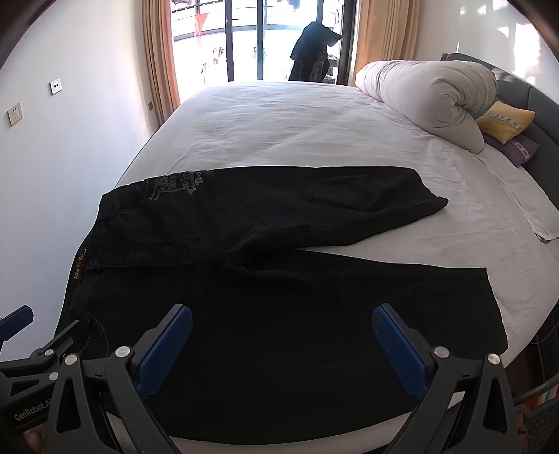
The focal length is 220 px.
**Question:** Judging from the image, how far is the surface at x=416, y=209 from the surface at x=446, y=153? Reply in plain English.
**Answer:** Taking depth into account, the surface at x=416, y=209 and the surface at x=446, y=153 are 56.8 cm apart.

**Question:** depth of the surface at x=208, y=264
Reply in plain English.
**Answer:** From where the picture was taken, the surface at x=208, y=264 is about 29.0 cm away.

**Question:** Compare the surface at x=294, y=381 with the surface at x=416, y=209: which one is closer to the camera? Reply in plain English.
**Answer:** Of the surface at x=294, y=381 and the surface at x=416, y=209, the shallower in depth is the surface at x=294, y=381.

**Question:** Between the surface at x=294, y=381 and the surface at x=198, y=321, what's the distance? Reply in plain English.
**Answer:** The distance from the surface at x=294, y=381 to the surface at x=198, y=321 is 13.3 cm.

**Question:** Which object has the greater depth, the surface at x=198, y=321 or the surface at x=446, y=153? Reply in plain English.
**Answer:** Comparing how far the surface at x=198, y=321 and the surface at x=446, y=153 are from the camera, the farther is the surface at x=446, y=153.

